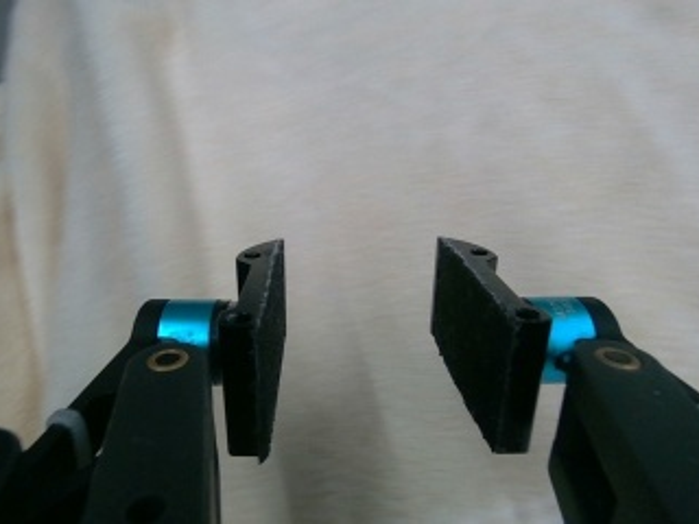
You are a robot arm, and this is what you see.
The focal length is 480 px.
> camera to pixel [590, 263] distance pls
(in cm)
about 15.5 cm
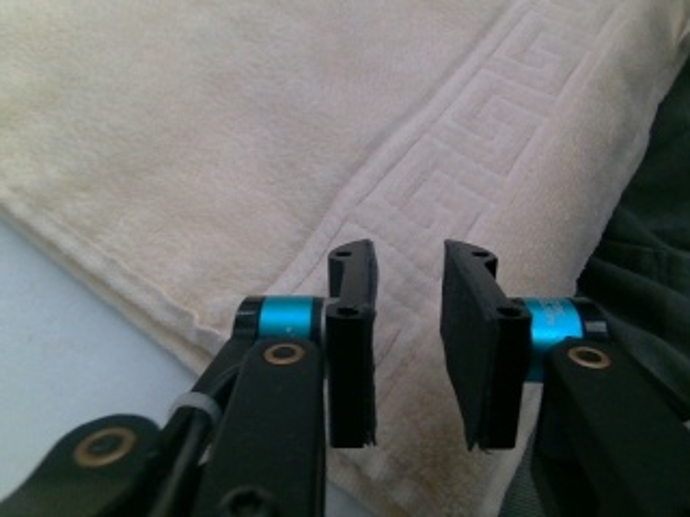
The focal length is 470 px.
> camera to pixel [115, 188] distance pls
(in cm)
about 15.7 cm
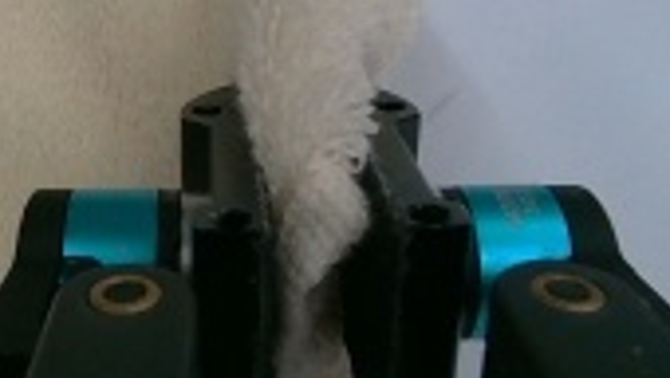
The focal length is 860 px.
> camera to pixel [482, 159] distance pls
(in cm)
about 14.3 cm
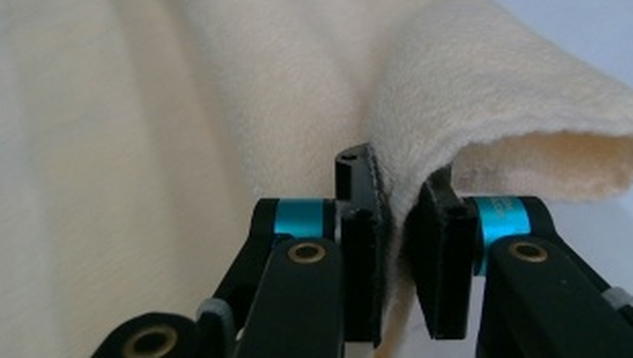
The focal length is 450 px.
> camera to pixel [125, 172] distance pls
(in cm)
about 21.8 cm
